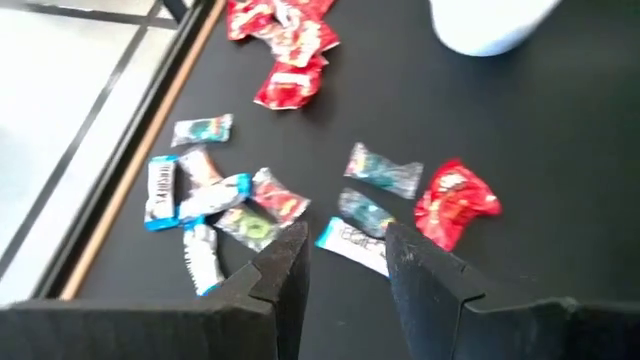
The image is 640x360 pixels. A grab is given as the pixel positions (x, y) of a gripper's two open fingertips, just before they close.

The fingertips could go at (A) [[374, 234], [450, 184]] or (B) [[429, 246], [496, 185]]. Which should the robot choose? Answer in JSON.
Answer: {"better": "B", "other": "finger_hits_object"}

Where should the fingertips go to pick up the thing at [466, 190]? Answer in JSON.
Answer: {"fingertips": [[411, 227], [493, 183]]}

